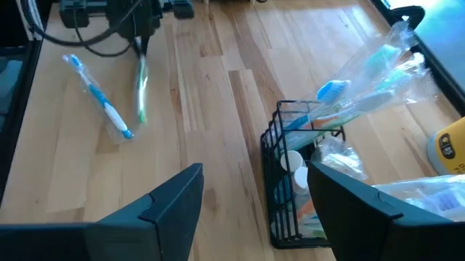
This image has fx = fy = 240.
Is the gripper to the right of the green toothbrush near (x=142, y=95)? Yep.
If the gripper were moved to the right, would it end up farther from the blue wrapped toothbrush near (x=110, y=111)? Yep.
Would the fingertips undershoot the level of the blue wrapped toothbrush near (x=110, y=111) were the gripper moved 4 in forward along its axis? Yep.
